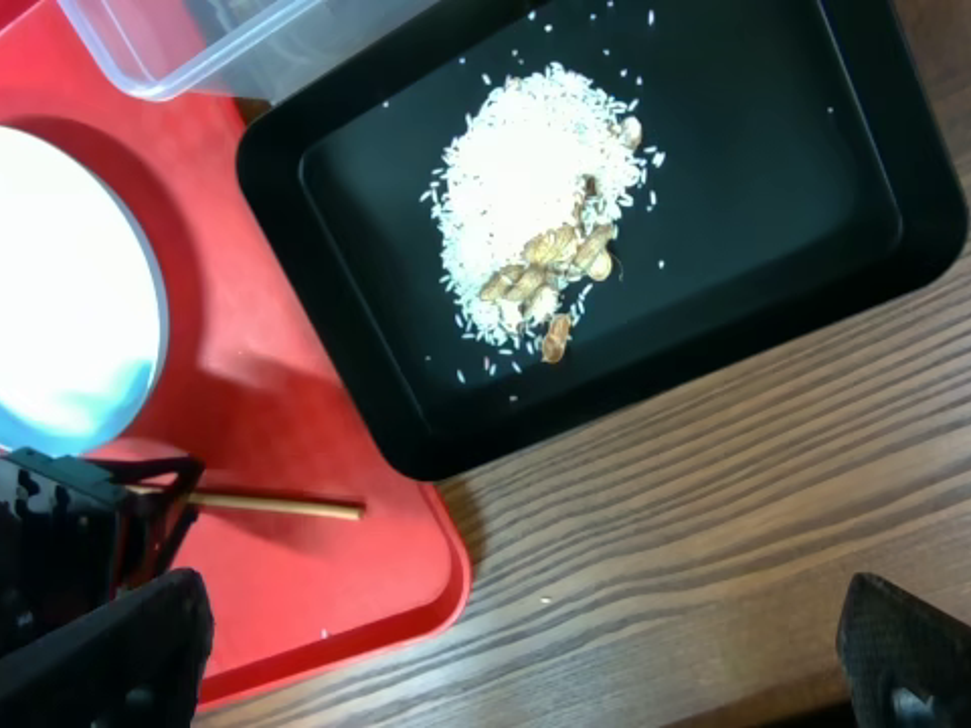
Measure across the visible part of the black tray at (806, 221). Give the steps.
Actual size ≈ 27.0 cm
Opposite edges: (300, 297), (907, 52)
Size in the image = √((907 - 300)² + (297 - 52)²) = 655 px
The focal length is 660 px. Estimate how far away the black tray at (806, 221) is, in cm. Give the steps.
Depth = focal length × actual size / size in the image = 660 × 27.0 / 655 = 27.2 cm
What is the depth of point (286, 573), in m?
0.392
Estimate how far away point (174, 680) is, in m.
0.086
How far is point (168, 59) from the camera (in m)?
0.241
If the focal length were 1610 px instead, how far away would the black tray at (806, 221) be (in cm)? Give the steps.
Depth = focal length × actual size / size in the image = 1610 × 27.0 / 655 = 66.4 cm
